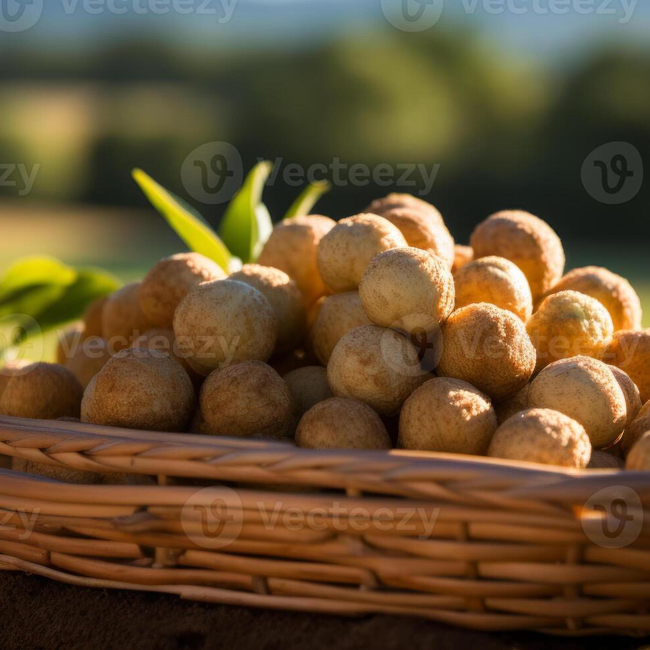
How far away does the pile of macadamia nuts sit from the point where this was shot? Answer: The pile of macadamia nuts appears at a camera distance of 29.1 centimetres.
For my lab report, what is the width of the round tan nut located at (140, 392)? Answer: To grasp the round tan nut located at (140, 392), the gripper must open about 2.7 centimetres.
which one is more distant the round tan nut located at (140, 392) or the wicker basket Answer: Depth comparison of the round tan nut located at (140, 392) and the wicker basket: the farther is the round tan nut.
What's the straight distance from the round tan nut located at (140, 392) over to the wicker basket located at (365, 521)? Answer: The distance from the round tan nut located at (140, 392) to the wicker basket located at (365, 521) is 7.5 centimetres.
